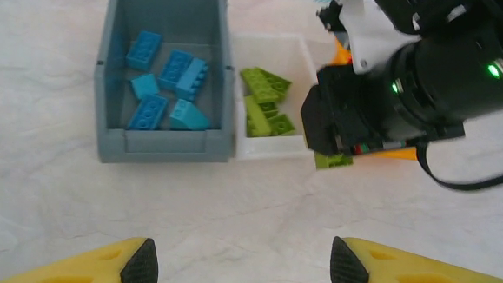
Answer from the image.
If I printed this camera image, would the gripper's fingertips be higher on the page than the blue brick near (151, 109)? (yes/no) No
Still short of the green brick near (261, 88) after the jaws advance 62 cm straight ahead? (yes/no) No
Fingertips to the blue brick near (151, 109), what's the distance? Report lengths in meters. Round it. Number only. 0.39
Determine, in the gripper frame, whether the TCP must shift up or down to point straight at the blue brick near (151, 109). down
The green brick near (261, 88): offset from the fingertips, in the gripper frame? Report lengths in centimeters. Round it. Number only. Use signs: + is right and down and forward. 3, 9, 40
